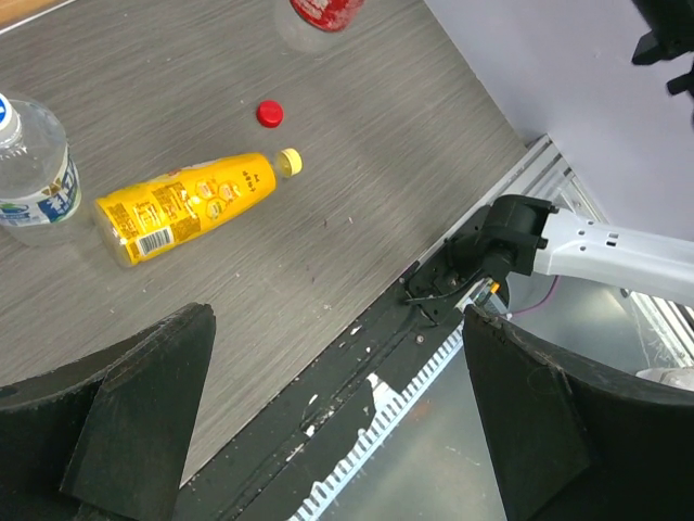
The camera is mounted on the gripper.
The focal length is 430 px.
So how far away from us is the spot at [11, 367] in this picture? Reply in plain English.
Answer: 37.2 cm or so.
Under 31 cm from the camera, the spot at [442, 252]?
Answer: No.
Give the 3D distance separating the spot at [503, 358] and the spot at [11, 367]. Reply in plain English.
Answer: Close to 43.1 cm.
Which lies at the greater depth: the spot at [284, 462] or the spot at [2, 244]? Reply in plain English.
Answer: Probably the spot at [284, 462].
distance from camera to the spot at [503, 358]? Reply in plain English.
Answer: 11.2 cm.
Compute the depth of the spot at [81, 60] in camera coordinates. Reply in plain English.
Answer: I'd say 44.5 cm.
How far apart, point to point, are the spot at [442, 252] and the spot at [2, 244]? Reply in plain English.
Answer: Roughly 48.6 cm in a straight line.
